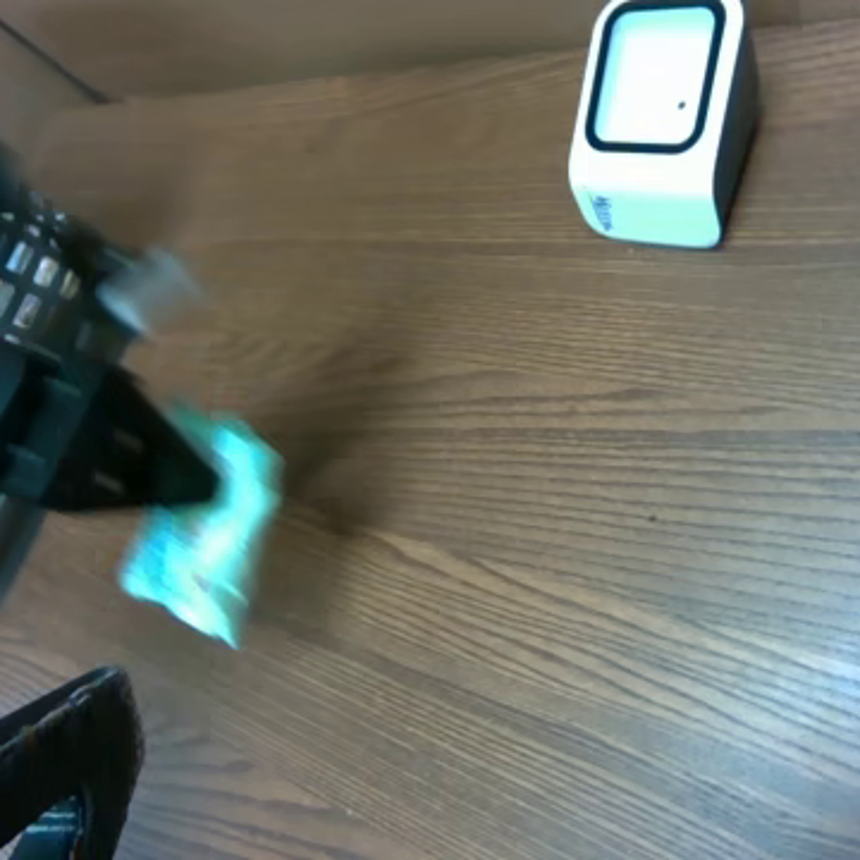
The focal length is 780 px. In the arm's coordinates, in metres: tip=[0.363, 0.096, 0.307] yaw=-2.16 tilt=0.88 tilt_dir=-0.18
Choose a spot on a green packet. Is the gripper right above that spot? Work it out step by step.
Green packet: at (189, 569)
Spot straight below the gripper: (799, 717)
Error right in the image ≈ -0.274 m
Error up in the image ≈ 0.067 m
Image right, in the arm's axes = (cos(yaw), sin(yaw)) = (cos(-2.16), sin(-2.16)) = (-0.556, -0.831)
Image up, in the arm's axes = (-sin(yaw), cos(yaw)) = (0.831, -0.556)
Move = error right × image right + error up × image up = -0.274 × (-0.556, -0.831) + 0.067 × (0.831, -0.556) = (0.208, 0.190) m
Target = tip + move = (0.363, 0.096) + (0.208, 0.190) = (0.571, 0.286) m
Distance to move = √(0.208² + 0.190²) = 0.282 m
Lined up (within 0.02 m)? 0.282 ≥ 0.02, so no
